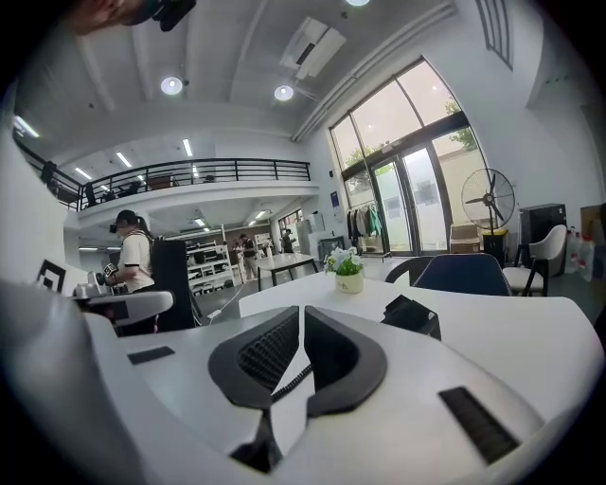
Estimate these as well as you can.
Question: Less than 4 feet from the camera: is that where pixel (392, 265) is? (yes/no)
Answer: No

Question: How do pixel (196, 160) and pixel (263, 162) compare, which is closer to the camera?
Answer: pixel (196, 160)

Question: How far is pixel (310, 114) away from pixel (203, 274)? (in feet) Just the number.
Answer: 22.9

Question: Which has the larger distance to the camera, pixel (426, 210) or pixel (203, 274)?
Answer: pixel (203, 274)

